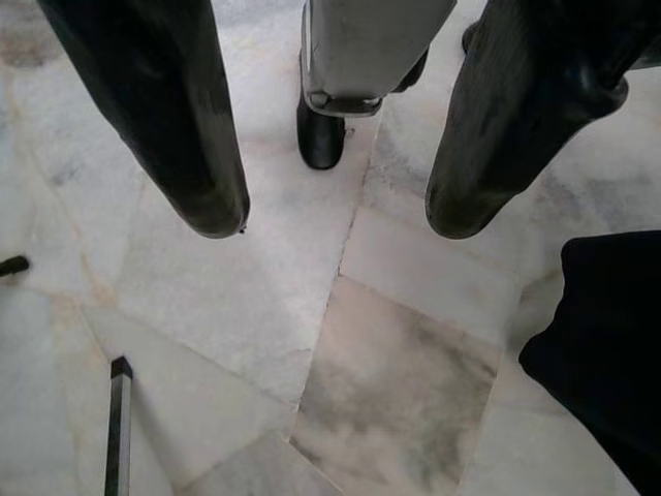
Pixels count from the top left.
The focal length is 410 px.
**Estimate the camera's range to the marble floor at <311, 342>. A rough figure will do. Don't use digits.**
Six hundred fifty-one millimetres

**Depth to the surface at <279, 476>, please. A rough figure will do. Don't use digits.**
Six hundred sixty-nine millimetres

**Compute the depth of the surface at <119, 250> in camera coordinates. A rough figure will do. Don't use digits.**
Six hundred twenty-eight millimetres

